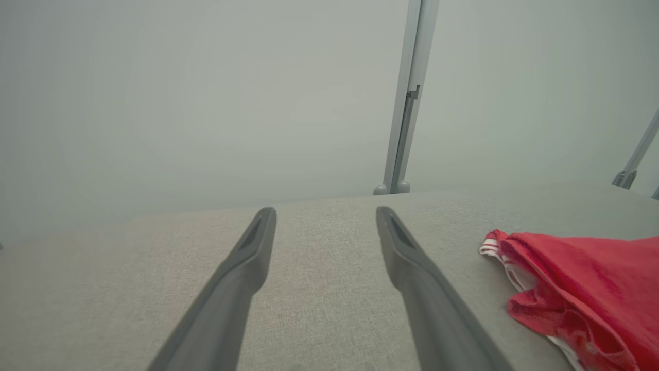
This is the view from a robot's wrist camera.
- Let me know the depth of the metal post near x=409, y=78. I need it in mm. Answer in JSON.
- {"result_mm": 609}
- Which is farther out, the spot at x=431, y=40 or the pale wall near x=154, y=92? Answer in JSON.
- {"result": "spot at x=431, y=40"}
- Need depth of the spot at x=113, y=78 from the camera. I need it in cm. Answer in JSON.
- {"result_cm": 46.0}
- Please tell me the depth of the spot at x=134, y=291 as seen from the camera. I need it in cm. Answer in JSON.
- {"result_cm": 21.7}
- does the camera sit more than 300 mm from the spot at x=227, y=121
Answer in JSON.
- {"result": true}
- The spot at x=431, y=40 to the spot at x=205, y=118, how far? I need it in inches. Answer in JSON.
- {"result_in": 21.3}
